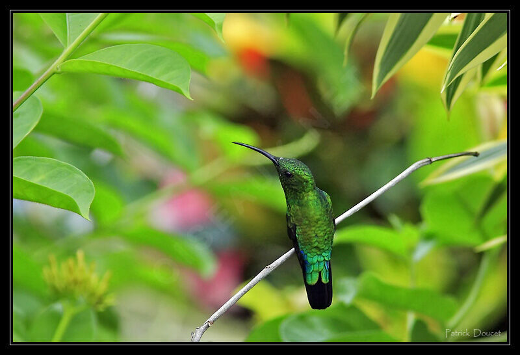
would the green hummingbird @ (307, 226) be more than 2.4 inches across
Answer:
nope
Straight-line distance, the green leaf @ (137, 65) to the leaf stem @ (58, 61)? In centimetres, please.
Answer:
5 centimetres
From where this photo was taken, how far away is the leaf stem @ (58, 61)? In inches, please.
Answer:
19 inches
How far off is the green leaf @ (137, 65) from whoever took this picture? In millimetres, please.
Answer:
490 millimetres
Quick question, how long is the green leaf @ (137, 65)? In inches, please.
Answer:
3 inches
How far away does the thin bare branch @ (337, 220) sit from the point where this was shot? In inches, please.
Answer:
19 inches
